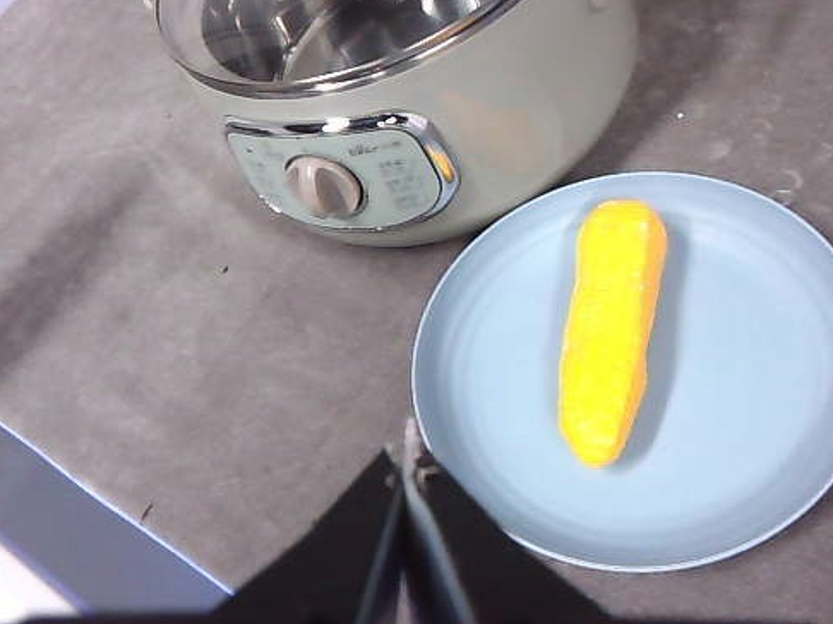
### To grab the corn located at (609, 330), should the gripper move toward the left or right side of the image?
Right.

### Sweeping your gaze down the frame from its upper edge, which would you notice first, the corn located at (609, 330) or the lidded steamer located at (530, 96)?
The lidded steamer.

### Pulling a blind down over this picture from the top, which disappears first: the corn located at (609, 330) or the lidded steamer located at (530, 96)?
The lidded steamer.

